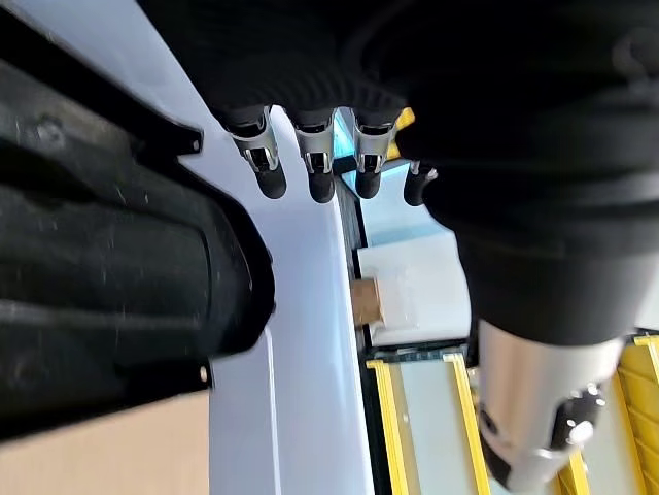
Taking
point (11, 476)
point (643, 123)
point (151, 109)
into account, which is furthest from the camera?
point (151, 109)

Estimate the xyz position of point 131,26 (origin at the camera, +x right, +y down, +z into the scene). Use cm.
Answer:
(-9.0, -10.5, 14.1)

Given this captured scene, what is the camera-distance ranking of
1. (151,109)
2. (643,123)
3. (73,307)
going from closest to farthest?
(643,123)
(73,307)
(151,109)

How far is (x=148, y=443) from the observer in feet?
0.48

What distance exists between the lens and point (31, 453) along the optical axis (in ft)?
0.34

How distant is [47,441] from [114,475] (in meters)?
0.04

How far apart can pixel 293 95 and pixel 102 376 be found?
0.14 meters

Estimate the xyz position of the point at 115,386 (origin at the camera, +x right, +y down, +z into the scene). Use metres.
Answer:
(-0.096, 0.052, 0.140)

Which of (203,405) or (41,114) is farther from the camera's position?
(203,405)

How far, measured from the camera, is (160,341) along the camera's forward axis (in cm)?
16.8

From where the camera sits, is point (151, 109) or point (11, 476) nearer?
point (11, 476)

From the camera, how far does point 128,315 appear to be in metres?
0.15

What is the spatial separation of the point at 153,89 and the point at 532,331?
0.19m

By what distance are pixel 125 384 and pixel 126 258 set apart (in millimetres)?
56

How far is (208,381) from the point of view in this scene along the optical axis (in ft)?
0.61

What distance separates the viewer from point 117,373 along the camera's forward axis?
142mm

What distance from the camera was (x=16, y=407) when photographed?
0.10m

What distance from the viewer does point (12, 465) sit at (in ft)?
0.32

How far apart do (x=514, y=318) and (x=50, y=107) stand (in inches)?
6.73

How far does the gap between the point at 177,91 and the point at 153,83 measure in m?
0.01

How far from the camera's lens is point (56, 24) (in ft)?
0.38

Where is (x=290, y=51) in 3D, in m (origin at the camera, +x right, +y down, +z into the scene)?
(-0.009, -0.042, 0.064)

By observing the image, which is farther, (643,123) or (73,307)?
(73,307)
